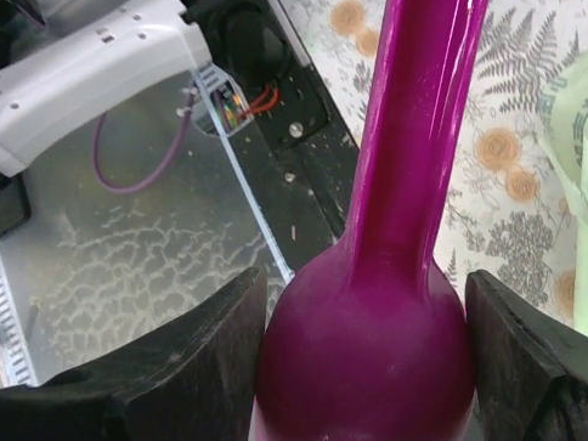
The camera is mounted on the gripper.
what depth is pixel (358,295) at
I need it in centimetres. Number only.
12.2
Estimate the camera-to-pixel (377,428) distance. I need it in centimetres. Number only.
11.2
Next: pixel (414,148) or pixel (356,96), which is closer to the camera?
pixel (414,148)
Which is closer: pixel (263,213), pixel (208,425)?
pixel (208,425)
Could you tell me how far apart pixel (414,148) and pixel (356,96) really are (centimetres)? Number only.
43.3
